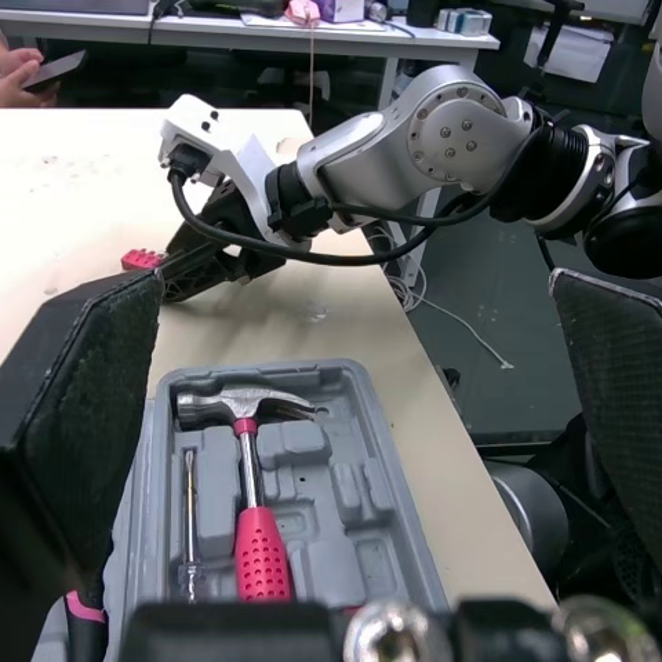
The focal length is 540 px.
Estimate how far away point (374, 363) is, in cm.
36.6
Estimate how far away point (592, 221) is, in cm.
34.2
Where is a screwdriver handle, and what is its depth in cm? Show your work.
Pixel: (262, 562)
Endpoints: (234, 557), (285, 552)
Apparent size = √((285 − 234)² + (557 − 552)²) = 51 px
True size ≈ 2.2 cm
Depth = focal length × true size ÷ apparent size = 540 × 2.2 ÷ 51 = 23.3 cm
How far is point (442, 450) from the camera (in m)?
0.308
